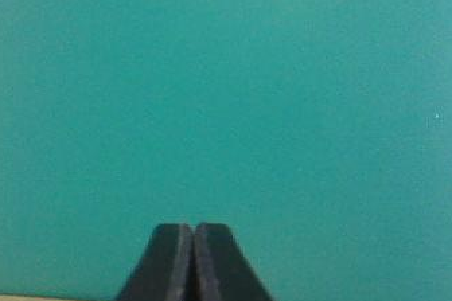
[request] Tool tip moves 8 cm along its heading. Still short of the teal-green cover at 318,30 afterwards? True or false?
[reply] true
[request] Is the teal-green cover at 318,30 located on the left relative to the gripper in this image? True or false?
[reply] false
